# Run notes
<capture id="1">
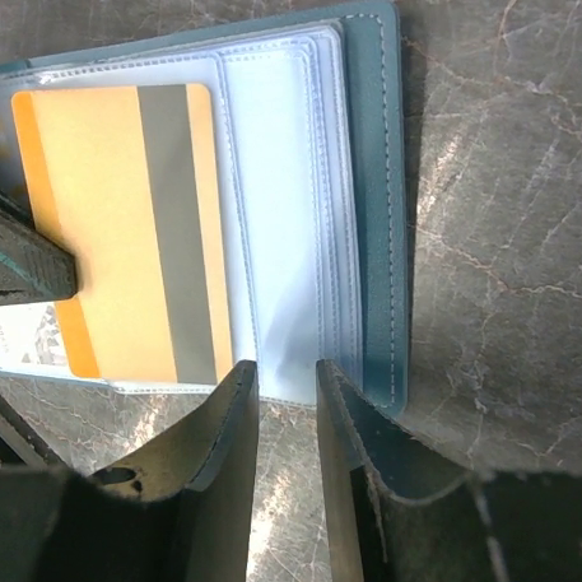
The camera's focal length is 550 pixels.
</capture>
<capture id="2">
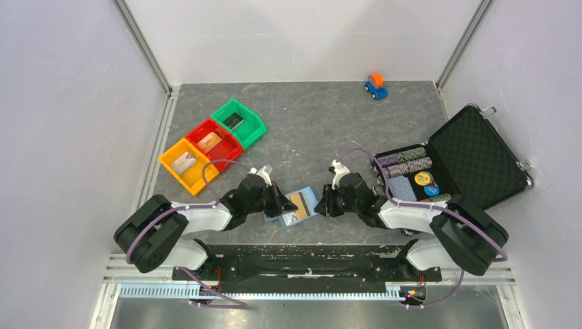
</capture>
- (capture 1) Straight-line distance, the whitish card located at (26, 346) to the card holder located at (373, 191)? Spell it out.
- Thirteen centimetres
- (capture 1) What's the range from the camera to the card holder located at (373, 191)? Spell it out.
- Fourteen centimetres
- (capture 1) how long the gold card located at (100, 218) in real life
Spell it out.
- Nine centimetres
